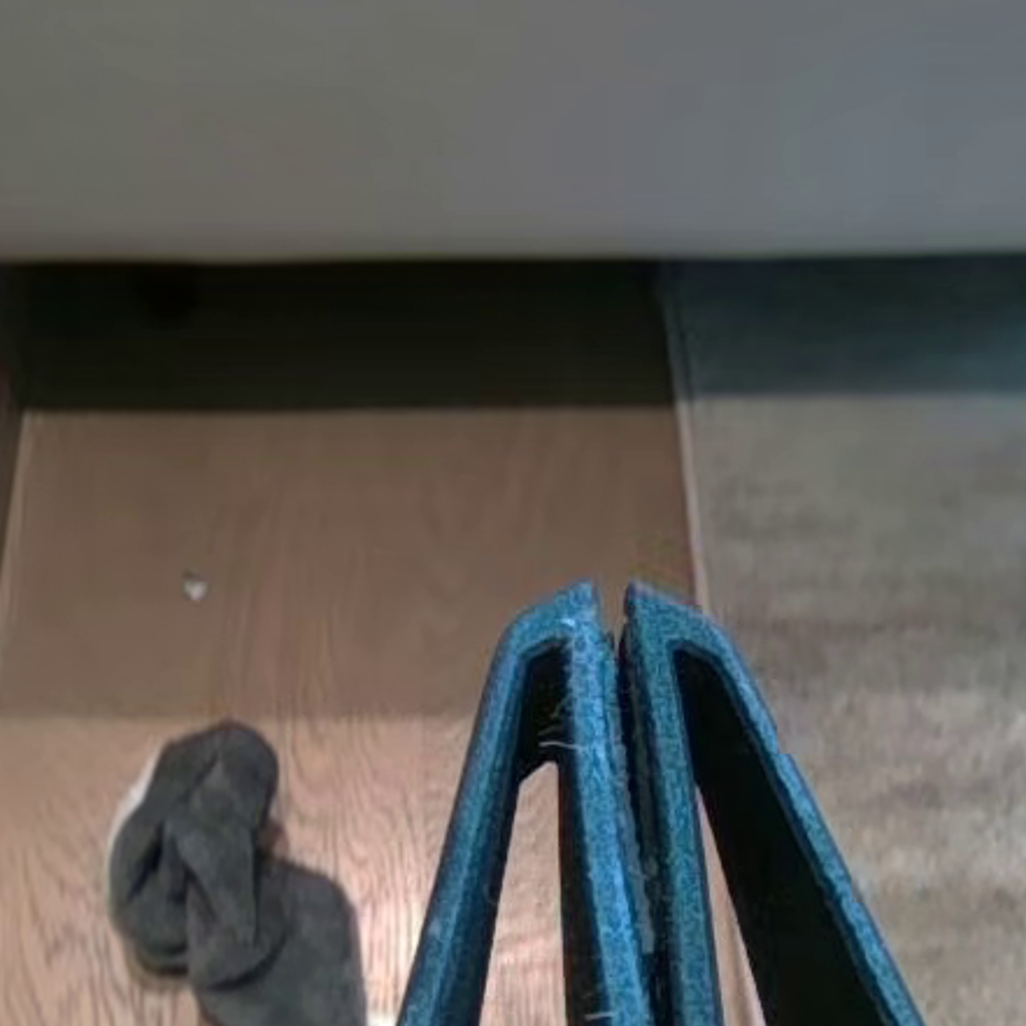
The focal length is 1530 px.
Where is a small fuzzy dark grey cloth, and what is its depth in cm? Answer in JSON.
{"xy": [236, 922], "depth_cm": 70.6}
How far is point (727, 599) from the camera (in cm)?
85.1
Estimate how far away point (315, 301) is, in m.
0.963
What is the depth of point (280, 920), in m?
0.757
